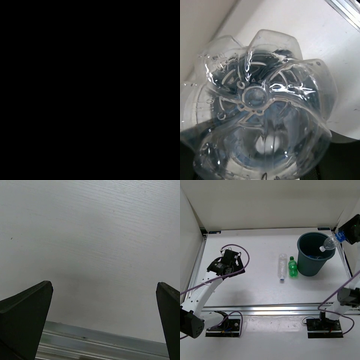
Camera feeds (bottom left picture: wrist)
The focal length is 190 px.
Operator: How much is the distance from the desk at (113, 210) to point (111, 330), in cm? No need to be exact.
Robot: 21
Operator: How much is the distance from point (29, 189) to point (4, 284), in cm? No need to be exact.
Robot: 16
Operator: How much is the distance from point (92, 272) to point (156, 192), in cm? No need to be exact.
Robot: 16
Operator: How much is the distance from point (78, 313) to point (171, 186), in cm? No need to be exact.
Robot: 26
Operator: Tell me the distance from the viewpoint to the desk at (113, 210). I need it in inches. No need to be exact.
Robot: 11
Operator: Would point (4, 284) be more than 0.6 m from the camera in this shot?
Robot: no
